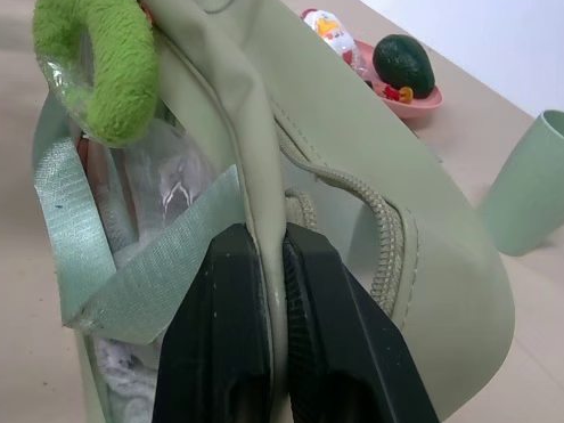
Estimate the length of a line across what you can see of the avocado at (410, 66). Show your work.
True span ≈ 8.0 cm
Edge pixels: (374, 48), (434, 78)
Apparent span = √((434 - 374)² + (78 - 48)²) = 67 px
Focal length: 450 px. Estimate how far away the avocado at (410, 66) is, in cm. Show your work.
Depth = focal length × true span / apparent span = 450 × 8.0 / 67 = 53.7 cm
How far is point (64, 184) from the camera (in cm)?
18.3
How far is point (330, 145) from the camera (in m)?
0.122
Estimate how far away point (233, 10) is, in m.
0.154
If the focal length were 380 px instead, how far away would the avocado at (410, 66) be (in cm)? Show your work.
Depth = focal length × true span / apparent span = 380 × 8.0 / 67 = 45.4 cm
